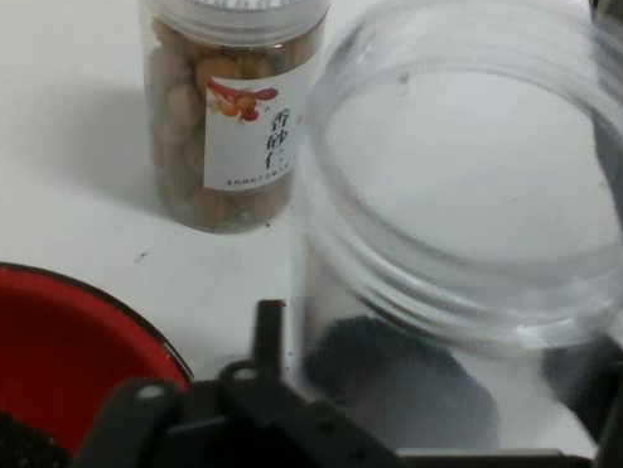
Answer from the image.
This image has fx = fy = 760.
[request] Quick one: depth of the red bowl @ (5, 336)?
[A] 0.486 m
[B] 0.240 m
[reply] [B] 0.240 m
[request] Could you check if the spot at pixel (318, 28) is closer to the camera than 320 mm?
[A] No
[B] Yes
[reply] [B] Yes
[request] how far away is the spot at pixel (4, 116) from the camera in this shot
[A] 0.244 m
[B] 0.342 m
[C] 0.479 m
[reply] [B] 0.342 m
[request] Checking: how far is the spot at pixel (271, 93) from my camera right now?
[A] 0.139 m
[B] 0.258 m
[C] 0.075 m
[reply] [B] 0.258 m
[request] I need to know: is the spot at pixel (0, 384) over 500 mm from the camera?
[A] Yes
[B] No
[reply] [B] No
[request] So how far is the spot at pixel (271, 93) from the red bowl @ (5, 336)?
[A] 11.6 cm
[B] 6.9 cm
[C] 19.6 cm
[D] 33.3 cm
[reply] [A] 11.6 cm
